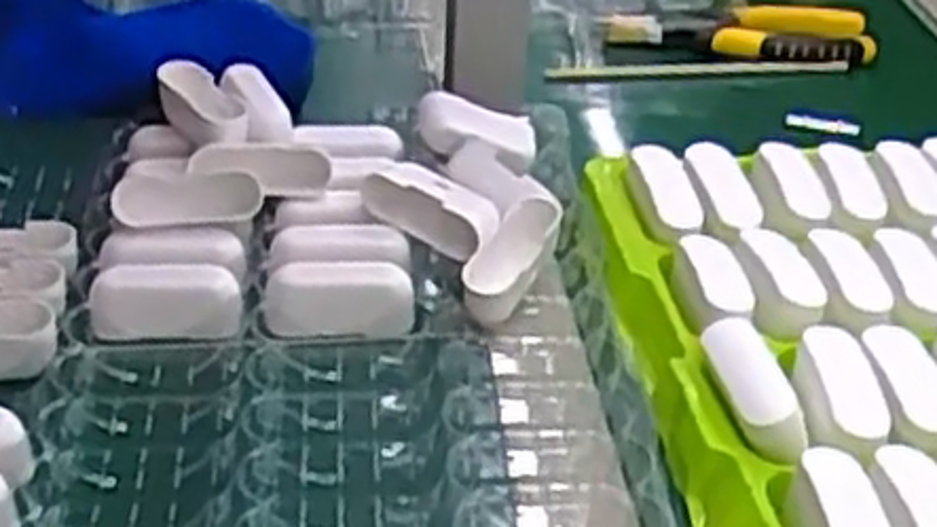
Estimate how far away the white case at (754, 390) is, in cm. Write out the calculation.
Opposite edges: (721, 318), (794, 464)
Physical size ≈ 6.4 cm
Size in pixels = sqrt((794 - 721)^2 + (464 - 318)^2) = 163 px
Focal length ≈ 1390 px
Depth = focal length * physical size / size in pixels = 1390 * 6.4 / 163 = 54.6 cm
